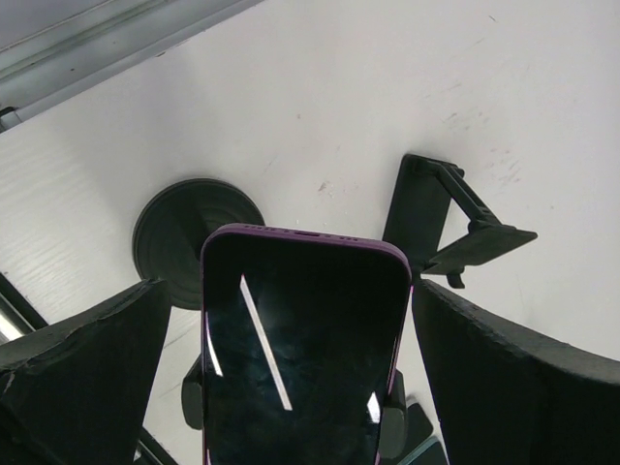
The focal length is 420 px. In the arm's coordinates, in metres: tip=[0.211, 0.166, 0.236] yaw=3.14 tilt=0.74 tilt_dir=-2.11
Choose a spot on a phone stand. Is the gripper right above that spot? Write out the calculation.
Phone stand: pixel (431, 184)
Spot straight below the gripper: (289, 288)
Gap right in the picture ≈ 0.251 m
Gap up in the picture ≈ -0.004 m
Picture right, in the arm's axes = (cos(yaw), sin(yaw)) = (cos(3.14), sin(3.14)) = (-1.000, 0.002)
Picture up, in the arm's axes = (-sin(yaw), cos(yaw)) = (-0.002, -1.000)
Move = gap right · picture right + gap up · picture up = 0.251 · (-1.000, 0.002) + (-0.004) · (-0.002, -1.000) = (-0.251, 0.005) m
Target = tip + move = (0.211, 0.166) + (-0.251, 0.005) = (-0.040, 0.171) m
Distance to move = √((-0.251)² + 0.005²) = 0.251 m
Lined up (within 0.02 m)? 0.251 ≥ 0.02, so no
